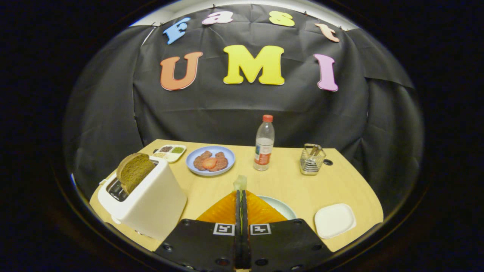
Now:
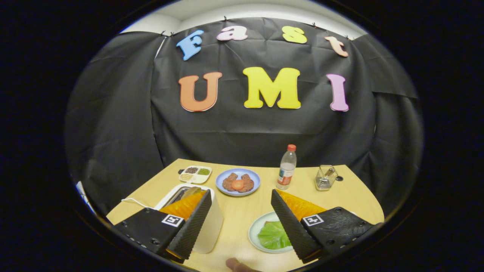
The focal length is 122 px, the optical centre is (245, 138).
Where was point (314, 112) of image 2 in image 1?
[300, 89]
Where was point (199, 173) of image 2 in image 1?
[172, 152]
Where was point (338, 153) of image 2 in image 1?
[327, 136]
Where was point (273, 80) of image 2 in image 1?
[254, 56]
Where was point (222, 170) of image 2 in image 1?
[196, 148]
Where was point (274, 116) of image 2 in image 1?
[255, 92]
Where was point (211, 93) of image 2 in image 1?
[190, 71]
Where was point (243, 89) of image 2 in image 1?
[223, 66]
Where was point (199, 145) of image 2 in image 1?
[177, 125]
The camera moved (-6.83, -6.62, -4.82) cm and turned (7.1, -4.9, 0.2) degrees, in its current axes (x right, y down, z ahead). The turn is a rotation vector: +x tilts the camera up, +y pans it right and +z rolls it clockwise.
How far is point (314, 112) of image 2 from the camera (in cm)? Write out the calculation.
Same point in image 1: (300, 89)
Lens distortion: too large to triangulate
Estimated depth: about 68.7 cm
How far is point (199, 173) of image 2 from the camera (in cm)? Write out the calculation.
Same point in image 1: (172, 152)
Lens distortion: too large to triangulate
Estimated depth: about 57.4 cm
